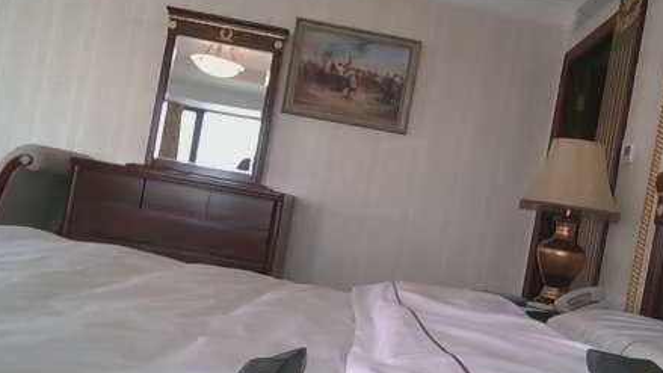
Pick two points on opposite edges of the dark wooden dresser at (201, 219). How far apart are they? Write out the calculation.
Actual size ≈ 115.8 cm
Edges: (68, 198), (284, 233)
Size in pixels = √((284 − 68)² + (233 − 198)²) = 219 px
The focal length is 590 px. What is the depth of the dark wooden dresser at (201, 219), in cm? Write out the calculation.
Depth = focal length × actual size ÷ size in pixels = 590 × 115.8 ÷ 219 = 312.0 cm
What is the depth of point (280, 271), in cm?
369.0
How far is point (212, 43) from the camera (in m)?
3.598
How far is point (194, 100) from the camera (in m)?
3.608
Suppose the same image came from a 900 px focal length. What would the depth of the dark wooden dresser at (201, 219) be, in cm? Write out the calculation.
Depth = focal length × actual size ÷ size in pixels = 900 × 115.8 ÷ 219 = 475.9 cm
